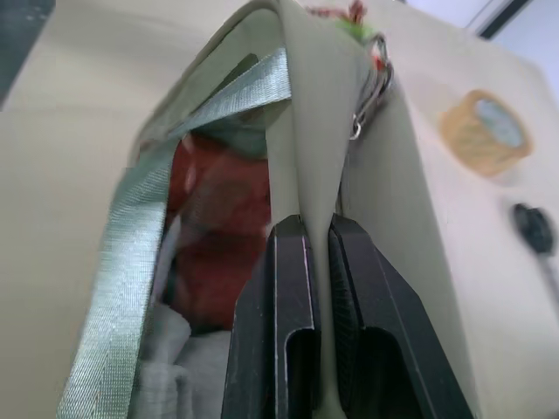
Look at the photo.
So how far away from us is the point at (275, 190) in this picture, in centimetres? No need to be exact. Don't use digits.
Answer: nine centimetres
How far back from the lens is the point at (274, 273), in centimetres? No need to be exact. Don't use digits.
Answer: seven centimetres
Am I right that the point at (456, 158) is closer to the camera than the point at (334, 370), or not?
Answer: no
